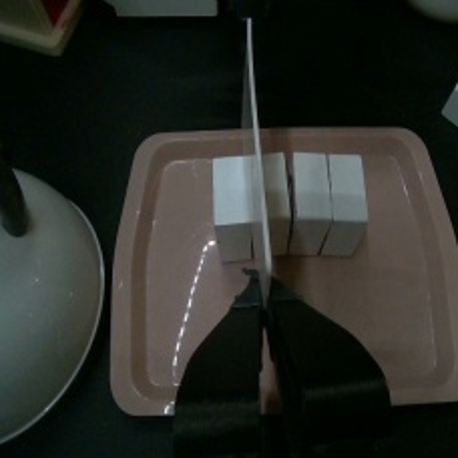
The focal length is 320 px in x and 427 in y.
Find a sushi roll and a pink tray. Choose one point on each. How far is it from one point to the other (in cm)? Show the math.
Sushi roll: at (322, 197), depth ~ 17.7 cm
Pink tray: at (402, 302), depth ~ 20.0 cm
Gap across the image ~ 7.3 cm
Depth gap = 20.0 - 17.7 = 2.3 cm
Straight-line distance = sqrt(gap across the image**2 + depth gap**2) = sqrt(7.3**2 + 2.3**2) = 7.7 cm
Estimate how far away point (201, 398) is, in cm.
7.3
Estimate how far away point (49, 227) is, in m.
0.168
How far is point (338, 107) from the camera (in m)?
0.245
